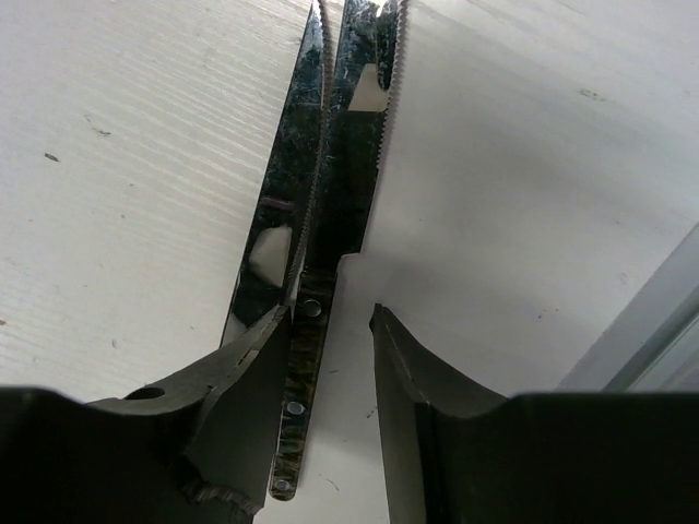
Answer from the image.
<question>what is distance of the metal rail seen at column 655, row 328 to the camera
(in inches) Leave out the unit.</question>
<answer>5.8</answer>
<question>Depth estimate for the point at column 252, row 380, please. (in inches) Leave out the unit.</question>
<answer>3.6</answer>
<question>How far is it from the metal rail seen at column 655, row 328 over to the point at column 563, row 210 in inches? Leave out the unit.</question>
<answer>2.3</answer>
<question>What's the camera's distance to the point at column 239, row 205 in inches? Leave out the unit.</question>
<answer>5.5</answer>
